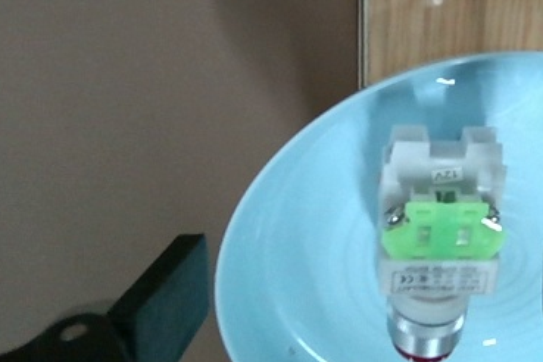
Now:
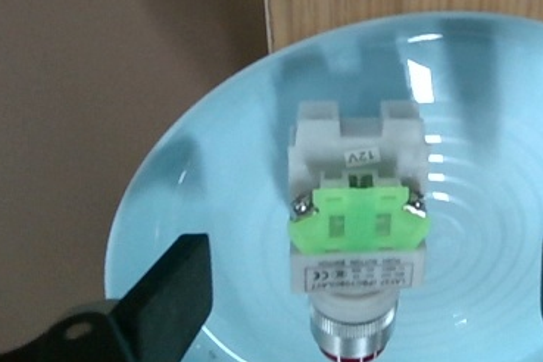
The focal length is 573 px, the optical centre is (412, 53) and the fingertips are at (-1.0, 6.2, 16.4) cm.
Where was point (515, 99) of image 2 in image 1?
out of view
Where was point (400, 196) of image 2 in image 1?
[481, 211]
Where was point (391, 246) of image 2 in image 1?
[470, 256]
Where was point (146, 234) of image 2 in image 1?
[249, 238]
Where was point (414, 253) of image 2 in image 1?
[488, 263]
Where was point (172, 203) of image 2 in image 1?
[273, 212]
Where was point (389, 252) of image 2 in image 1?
[467, 261]
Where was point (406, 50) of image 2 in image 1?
[486, 83]
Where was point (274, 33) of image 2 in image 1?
[370, 63]
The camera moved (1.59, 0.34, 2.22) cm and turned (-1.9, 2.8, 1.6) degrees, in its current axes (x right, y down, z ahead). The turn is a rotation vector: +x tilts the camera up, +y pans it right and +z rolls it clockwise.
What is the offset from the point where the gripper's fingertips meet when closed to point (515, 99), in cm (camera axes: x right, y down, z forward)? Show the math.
Match in image 1: out of view, so can't triangulate
Depth ≈ 16.8 cm
Right of the camera = (x − centre x) × depth / focal length = (515 − 412) × 16.8 / 573 = 3.0 cm
Down from the camera = (y − centre y) × depth / focal length = (99 − 53) × 16.8 / 573 = 1.3 cm
From the fingertips = (right, down, depth) − fingertips = (3.0, 1.3, 16.8) − (-1.0, 6.2, 16.4) = (4.0, -4.9, 0.4) cm
Would the fingertips close on that exact spot? no
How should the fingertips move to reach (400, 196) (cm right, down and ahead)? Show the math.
Match in image 1: (481, 211)
Lens distortion: small
Without the rotation = (481, 211) rotated by (1.9, -2.8, -1.6) degrees = (456, 188)
Shift in x = 456 − 400 = 56 px
Pixels from centre = 456 − 412 = 44 px
Depth = (focal length × move right − pixels from centre × move ahead) / shift = (573 × 1.59 − 44 × 2.22) / 56 = (911.07 − 97.68) / 56 = 813.39 / 56 = 14.5 cm
Right of the camera = (x − centre x) × depth / focal length = (400 − 412) × 14.5 / 573 = -0.3 cm
Down from the camera = (y − centre y) × depth / focal length = (196 − 53) × 14.5 / 573 = 3.6 cm
From the fingertips = (right, down, depth) − fingertips = (-0.3, 3.6, 14.5) − (-1.0, 6.2, 16.4) = (0.7, -2.6, -1.9) cm
Would the fingertips close on that exact spot? no
